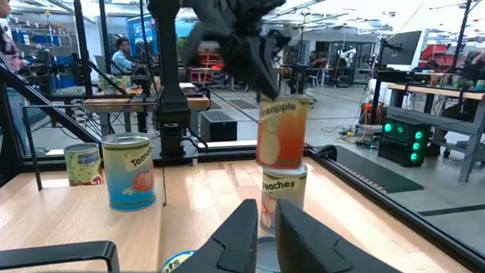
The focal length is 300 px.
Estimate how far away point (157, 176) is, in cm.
67.2
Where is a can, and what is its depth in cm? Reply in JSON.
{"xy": [126, 146], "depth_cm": 39.9}
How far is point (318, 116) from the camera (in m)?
4.527
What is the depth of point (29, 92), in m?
0.670
